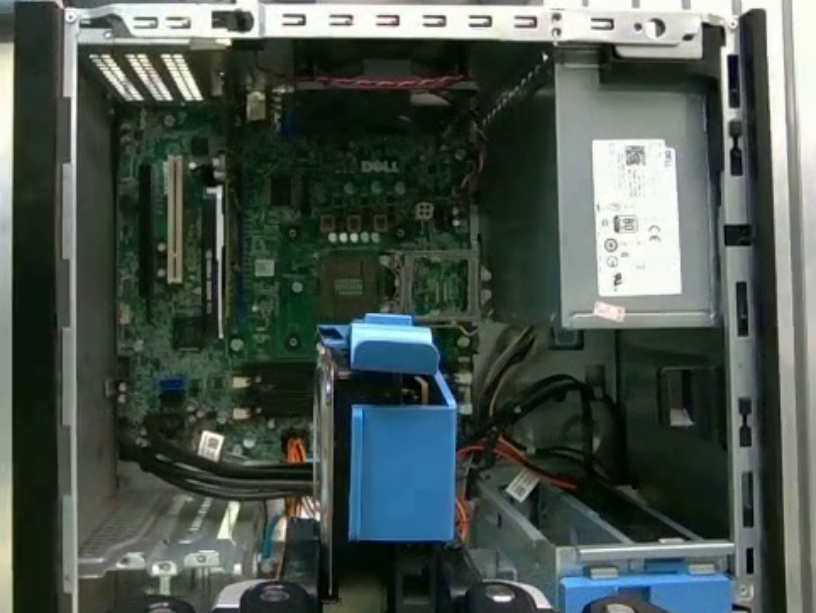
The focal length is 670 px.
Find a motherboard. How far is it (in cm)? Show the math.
Pixel: (286, 214)
Edges: (119, 275), (485, 275)
Apparent size = 485 - 119 = 366 px
Physical size: about 24.5 cm
Distance = focal length * physical size / apparent size = 670 * 24.5 / 366 = 44.8 cm
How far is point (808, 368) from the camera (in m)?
0.495
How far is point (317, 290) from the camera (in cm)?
46.0
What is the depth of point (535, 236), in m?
0.360
